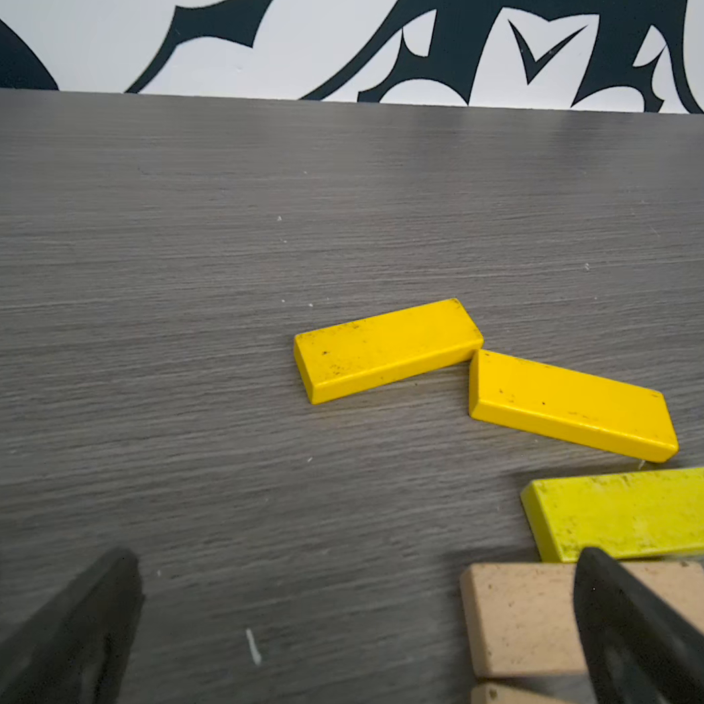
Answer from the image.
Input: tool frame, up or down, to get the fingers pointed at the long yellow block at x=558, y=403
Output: You'd move down.
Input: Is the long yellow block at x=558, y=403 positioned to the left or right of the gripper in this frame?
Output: The long yellow block at x=558, y=403? right.
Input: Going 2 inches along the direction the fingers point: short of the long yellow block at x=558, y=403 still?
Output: Yes
